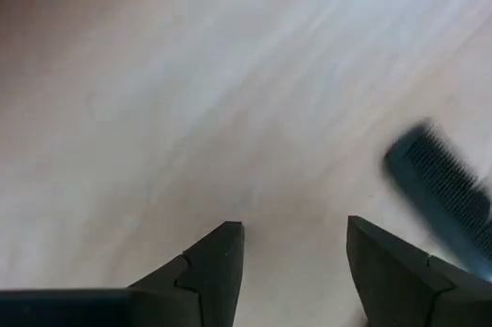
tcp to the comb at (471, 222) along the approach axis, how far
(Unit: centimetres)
2.0
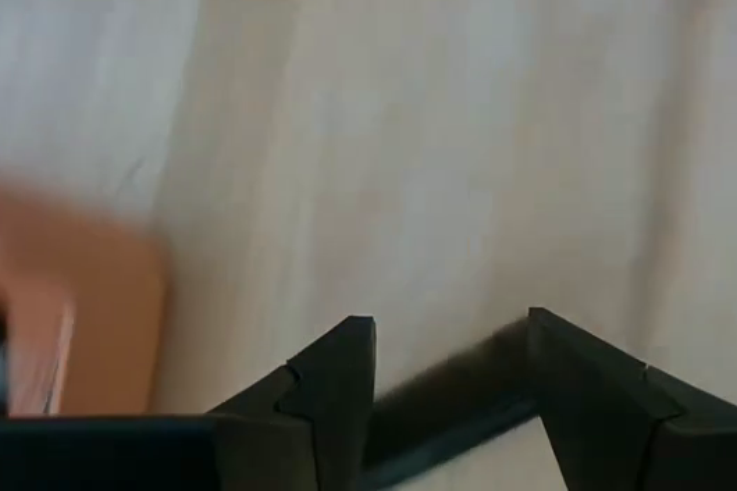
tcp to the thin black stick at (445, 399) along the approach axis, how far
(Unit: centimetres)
3.0
